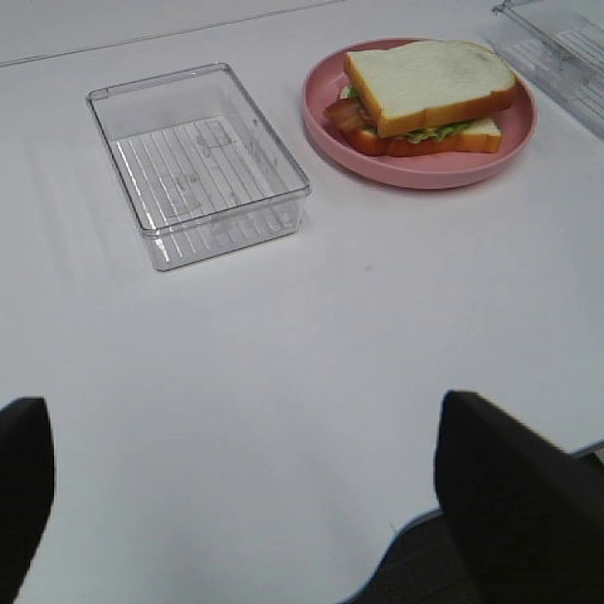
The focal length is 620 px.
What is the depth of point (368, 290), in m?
0.461
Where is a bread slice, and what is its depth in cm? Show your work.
Position in the image: (428, 82)
Edges: (360, 95), (512, 72)
Size in the image = sqrt((512 - 360)**2 + (95 - 72)**2) = 154 px
Actual size ~ 13.8 cm
Distance from the camera = focal length * actual size / size in the image = 620 * 13.8 / 154 = 55.6 cm
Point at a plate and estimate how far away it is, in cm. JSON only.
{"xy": [442, 170], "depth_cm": 53.9}
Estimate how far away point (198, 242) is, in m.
0.464
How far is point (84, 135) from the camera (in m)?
0.586
